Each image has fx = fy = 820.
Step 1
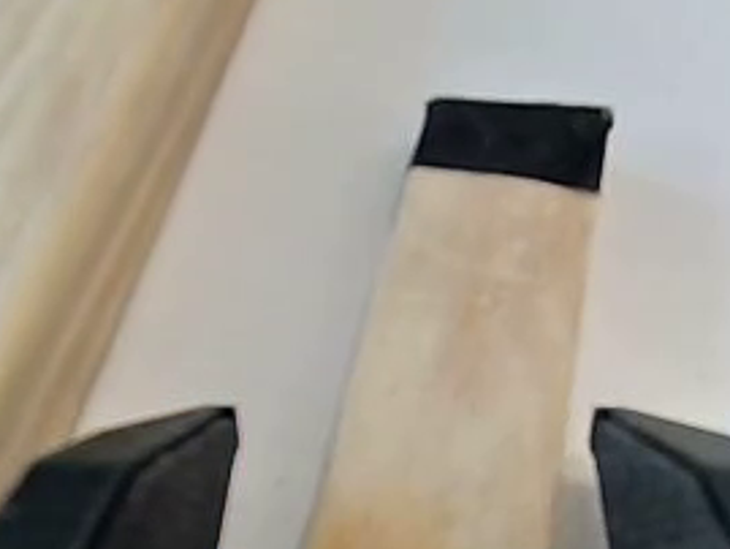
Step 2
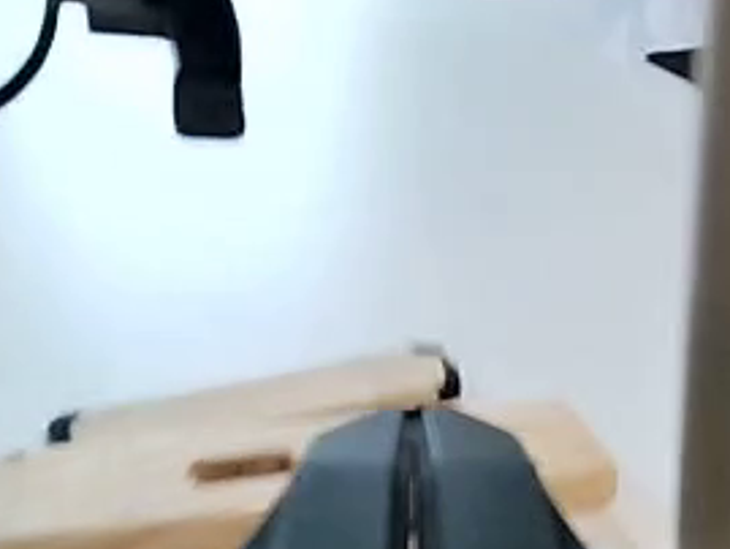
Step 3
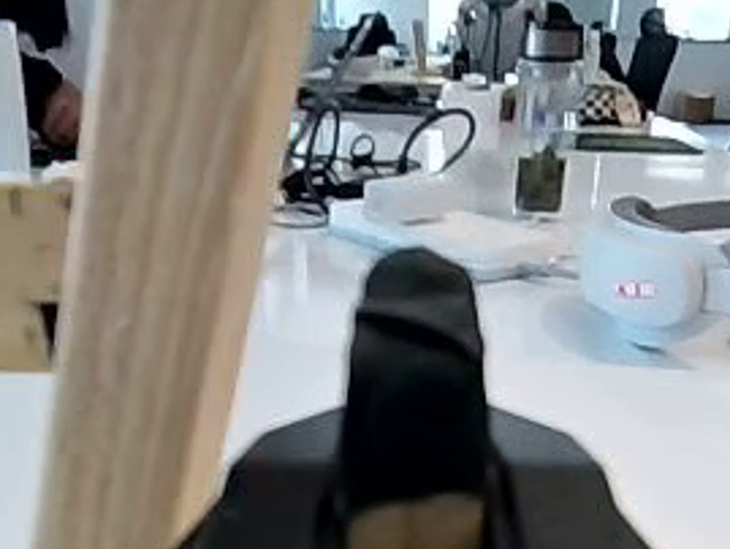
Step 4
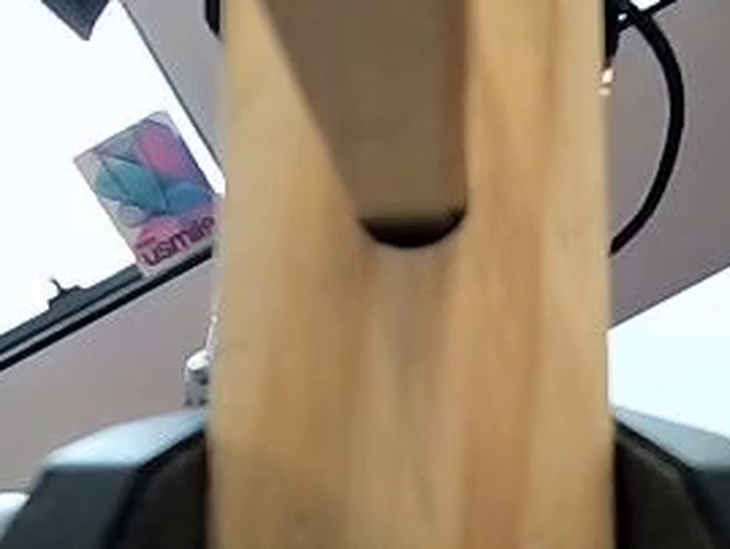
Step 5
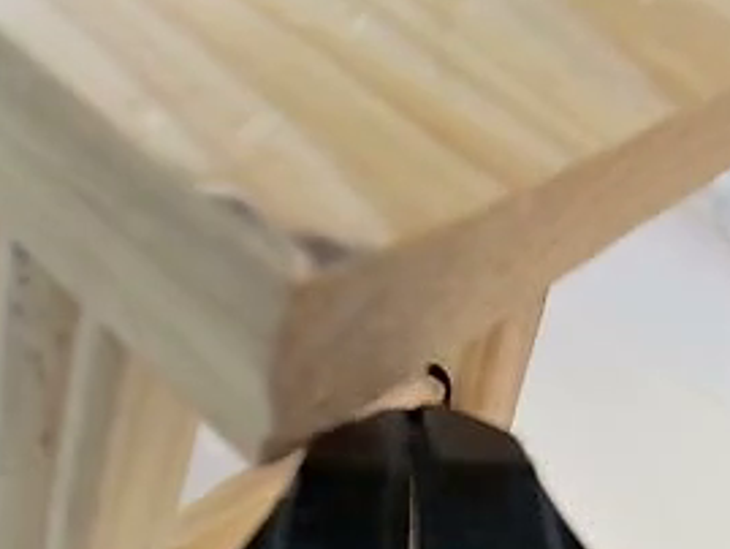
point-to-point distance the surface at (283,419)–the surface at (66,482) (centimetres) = 4.7
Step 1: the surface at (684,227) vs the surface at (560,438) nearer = surface at (560,438)
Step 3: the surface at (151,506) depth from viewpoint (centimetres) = 10.0
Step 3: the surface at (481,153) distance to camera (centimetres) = 90.4
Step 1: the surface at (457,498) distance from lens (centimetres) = 8.9
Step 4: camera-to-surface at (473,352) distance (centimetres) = 8.5
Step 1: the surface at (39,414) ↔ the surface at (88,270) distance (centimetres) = 1.9
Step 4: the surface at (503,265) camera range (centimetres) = 8.8
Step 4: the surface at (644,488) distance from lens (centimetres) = 7.7
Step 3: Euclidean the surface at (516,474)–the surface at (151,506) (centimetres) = 4.8
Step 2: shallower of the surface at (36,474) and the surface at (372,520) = surface at (372,520)
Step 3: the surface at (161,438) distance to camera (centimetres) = 9.9
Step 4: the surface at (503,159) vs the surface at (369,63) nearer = surface at (369,63)
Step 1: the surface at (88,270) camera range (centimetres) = 10.6
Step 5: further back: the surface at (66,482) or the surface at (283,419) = surface at (66,482)
